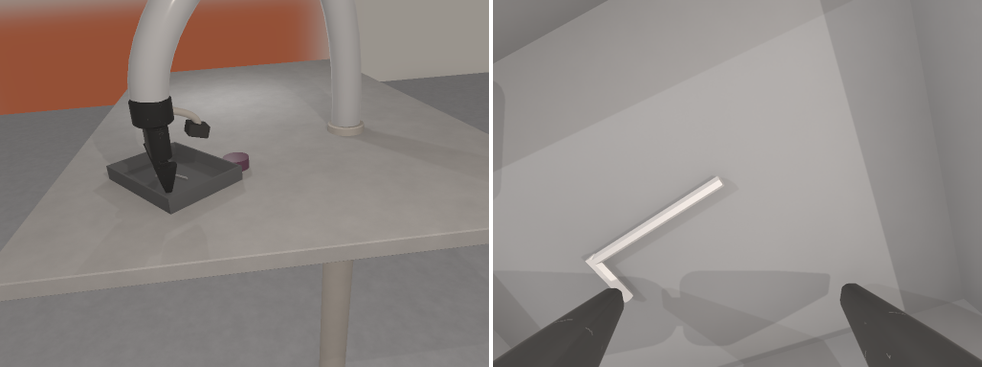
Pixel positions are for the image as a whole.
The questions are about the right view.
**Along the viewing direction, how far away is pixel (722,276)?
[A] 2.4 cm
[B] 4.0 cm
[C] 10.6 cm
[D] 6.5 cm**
C

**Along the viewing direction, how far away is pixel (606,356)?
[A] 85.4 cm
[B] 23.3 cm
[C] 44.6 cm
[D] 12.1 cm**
D

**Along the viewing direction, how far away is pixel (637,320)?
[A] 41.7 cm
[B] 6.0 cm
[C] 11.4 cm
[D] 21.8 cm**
C

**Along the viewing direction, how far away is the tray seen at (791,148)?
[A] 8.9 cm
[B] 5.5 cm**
A

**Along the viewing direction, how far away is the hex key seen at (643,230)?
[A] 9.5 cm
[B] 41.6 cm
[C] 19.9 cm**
A

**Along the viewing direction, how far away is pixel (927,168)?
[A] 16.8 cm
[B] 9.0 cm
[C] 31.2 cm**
B

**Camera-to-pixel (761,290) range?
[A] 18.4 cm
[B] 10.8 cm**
B

